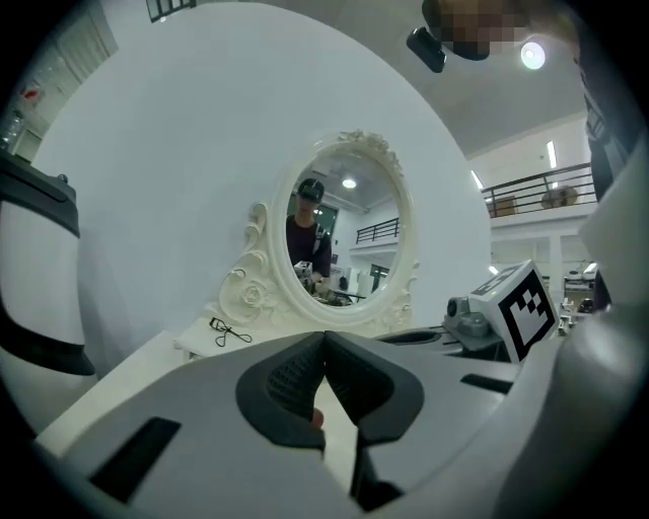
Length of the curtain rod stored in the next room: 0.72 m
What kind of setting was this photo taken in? It was taken indoors, in a bright room with white walls and a railed upper level.
Between point (214, 315) and point (441, 297), which is nearer the lens? Point (214, 315)
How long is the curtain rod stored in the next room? The curtain rod stored in the next room is 0.72 m long.
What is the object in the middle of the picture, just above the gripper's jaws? It is an oval mirror in an ornate white frame.
Seen from the camera, which is farther off, point (327, 346) or the point seen at (231, 330)? The point seen at (231, 330)
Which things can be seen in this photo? In view are a framed mirror with a person reflected in it, a small dark wiry object, a black-and-white square marker, a gripper with dark jaws, a railing and ceiling lights.
